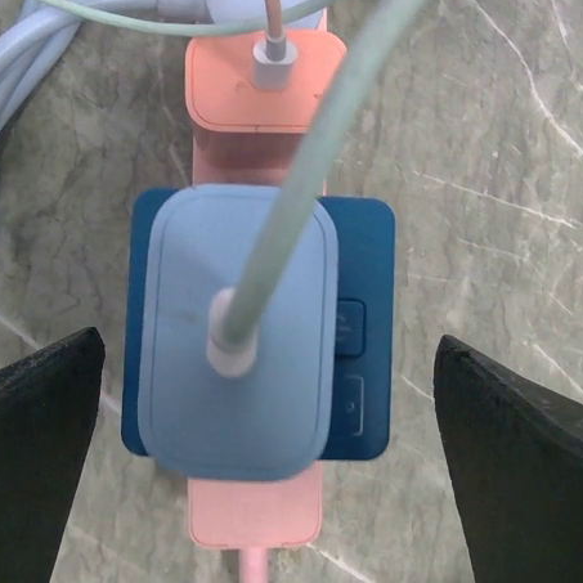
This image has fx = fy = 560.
The gripper tips — how far from the light blue charger (centimeters)? Reply in plain English. About 7.1 cm straight-line.
Please report the distance between the fingertips and the pink power strip. [centimeters] Reply in plain English. 6.7 cm in a straight line.
